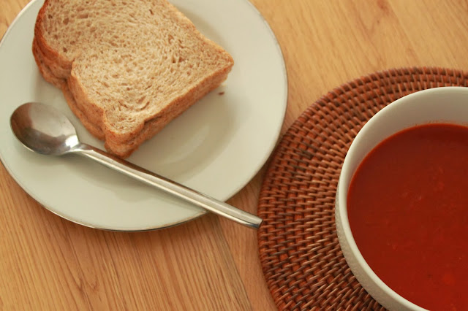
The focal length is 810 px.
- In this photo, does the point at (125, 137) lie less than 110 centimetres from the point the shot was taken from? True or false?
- True.
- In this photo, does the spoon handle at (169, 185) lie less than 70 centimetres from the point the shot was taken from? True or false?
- True.
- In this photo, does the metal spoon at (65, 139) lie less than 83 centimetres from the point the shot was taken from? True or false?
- True.
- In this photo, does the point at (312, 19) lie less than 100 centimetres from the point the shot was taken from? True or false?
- True.
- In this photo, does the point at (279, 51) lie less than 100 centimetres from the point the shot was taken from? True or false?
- True.
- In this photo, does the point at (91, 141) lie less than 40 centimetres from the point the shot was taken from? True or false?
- False.
